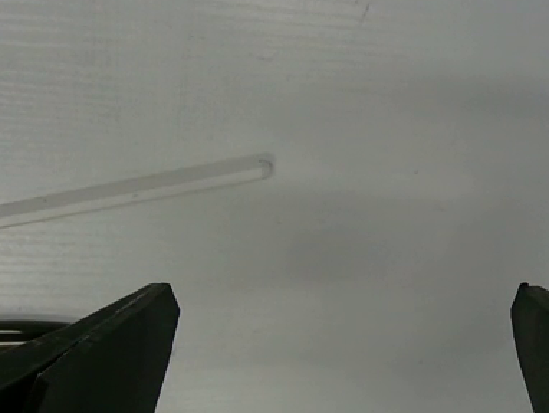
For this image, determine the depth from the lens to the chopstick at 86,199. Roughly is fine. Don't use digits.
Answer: Two hundred eighteen millimetres
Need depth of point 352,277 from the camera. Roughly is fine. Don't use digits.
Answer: Two hundred forty-seven millimetres
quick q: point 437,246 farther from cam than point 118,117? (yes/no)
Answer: Yes
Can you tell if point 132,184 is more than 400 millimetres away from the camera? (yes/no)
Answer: No
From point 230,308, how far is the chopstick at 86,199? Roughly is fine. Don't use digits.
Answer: Seventy-three millimetres
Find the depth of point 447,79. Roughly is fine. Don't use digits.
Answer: Two hundred twenty-two millimetres
